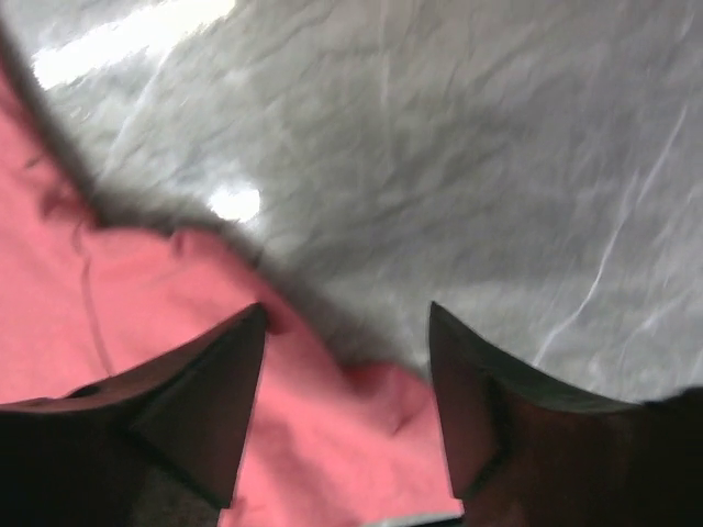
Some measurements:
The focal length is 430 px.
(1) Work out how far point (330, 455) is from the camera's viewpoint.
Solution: 0.209 m
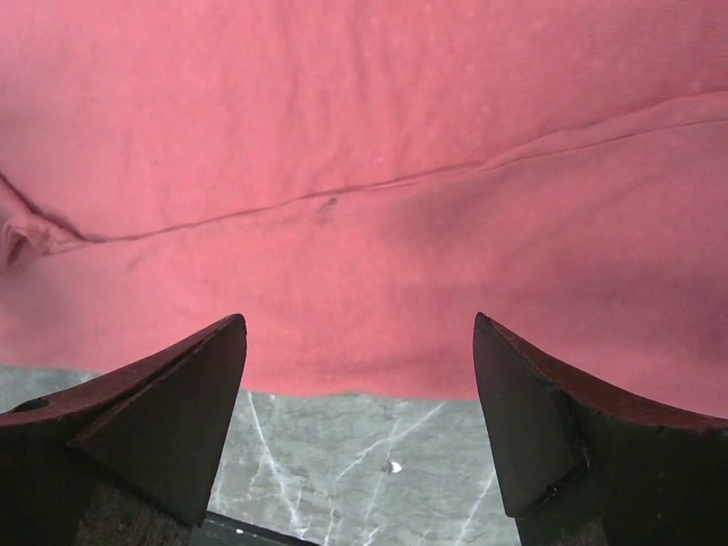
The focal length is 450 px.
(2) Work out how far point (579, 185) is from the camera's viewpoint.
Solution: 0.172 m
